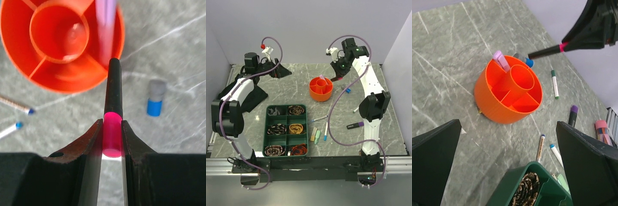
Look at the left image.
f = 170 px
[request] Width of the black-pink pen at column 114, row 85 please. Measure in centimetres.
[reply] 1.6
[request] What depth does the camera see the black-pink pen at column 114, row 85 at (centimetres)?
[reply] 16.6
